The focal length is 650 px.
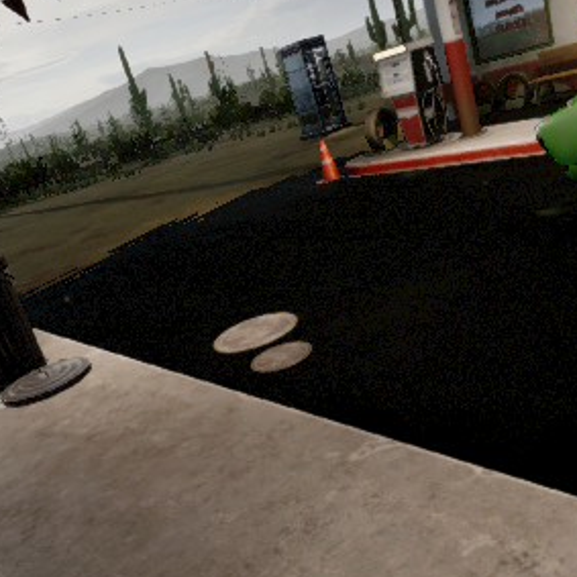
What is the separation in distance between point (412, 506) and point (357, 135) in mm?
15583

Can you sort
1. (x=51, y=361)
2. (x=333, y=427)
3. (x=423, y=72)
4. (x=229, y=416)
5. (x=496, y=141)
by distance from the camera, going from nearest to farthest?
(x=333, y=427) < (x=229, y=416) < (x=51, y=361) < (x=496, y=141) < (x=423, y=72)

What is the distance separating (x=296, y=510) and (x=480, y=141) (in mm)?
7706

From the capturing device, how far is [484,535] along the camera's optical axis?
6.50ft

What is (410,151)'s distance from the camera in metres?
10.1

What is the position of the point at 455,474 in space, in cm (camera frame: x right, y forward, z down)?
(61, 231, 67)

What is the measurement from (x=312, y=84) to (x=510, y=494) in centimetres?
1820

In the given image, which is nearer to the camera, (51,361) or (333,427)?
(333,427)

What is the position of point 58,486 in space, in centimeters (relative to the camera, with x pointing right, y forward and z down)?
(-111, 318, 97)

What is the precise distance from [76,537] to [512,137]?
7.64 m

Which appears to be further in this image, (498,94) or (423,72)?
(498,94)

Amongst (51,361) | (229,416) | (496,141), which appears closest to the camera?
(229,416)

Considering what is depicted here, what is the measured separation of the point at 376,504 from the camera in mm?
2288

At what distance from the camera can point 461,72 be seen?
936 centimetres

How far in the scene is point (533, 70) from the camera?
1243cm

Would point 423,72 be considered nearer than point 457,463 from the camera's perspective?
No

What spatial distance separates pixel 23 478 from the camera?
338 centimetres

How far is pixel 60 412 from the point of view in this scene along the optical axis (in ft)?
13.5

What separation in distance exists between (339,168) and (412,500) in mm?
10484

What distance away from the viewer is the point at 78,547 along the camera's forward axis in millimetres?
2619

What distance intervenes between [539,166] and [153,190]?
510 inches

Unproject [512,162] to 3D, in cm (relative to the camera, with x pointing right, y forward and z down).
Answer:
(282, 810, -156)

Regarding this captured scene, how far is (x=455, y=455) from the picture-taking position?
2.75 meters
